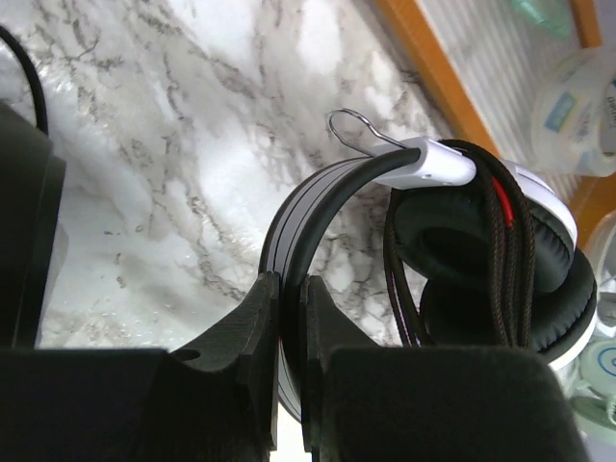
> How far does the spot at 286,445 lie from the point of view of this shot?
0.283m
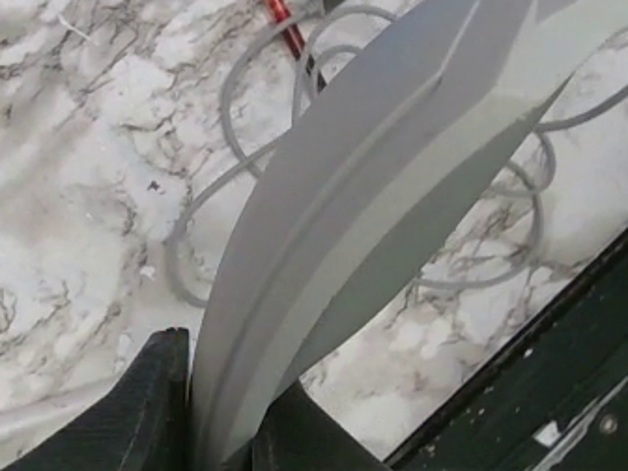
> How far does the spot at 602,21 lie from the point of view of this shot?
0.090m
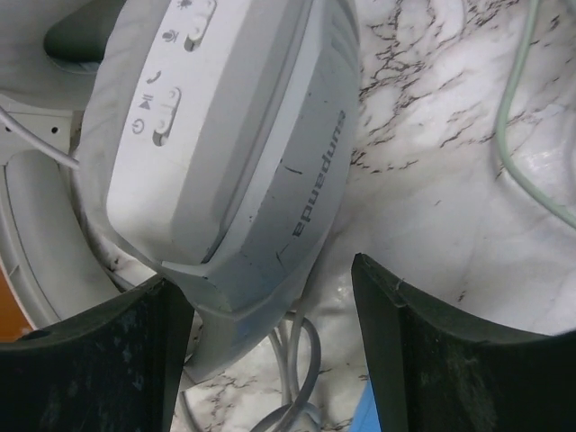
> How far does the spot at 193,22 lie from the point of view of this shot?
0.075m
